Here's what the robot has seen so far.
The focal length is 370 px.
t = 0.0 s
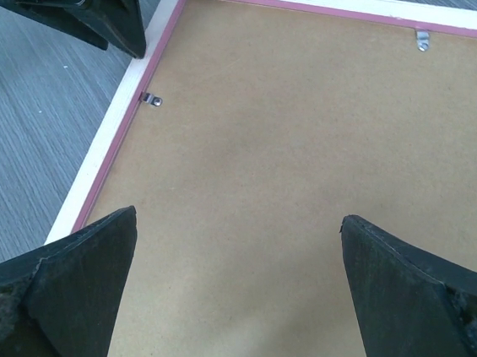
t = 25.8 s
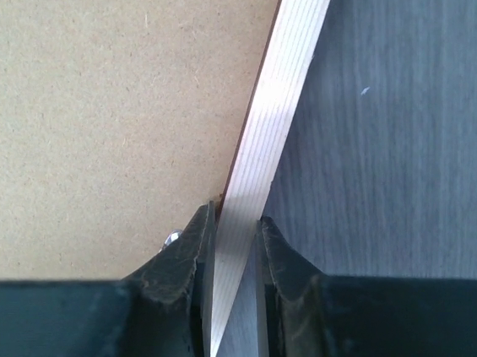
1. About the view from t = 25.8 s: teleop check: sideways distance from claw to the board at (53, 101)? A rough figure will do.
3 inches to the left, approximately.
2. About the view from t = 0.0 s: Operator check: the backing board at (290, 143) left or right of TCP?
Going by the photo, right.
